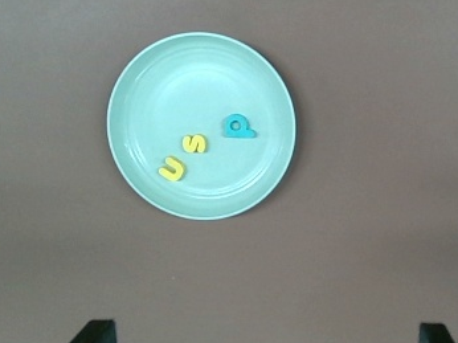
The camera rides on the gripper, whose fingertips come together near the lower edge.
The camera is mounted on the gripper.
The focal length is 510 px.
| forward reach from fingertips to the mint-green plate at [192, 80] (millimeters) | 399 |
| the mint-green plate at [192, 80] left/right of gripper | left |
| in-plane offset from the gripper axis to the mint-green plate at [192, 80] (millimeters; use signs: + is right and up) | (-107, 87) |
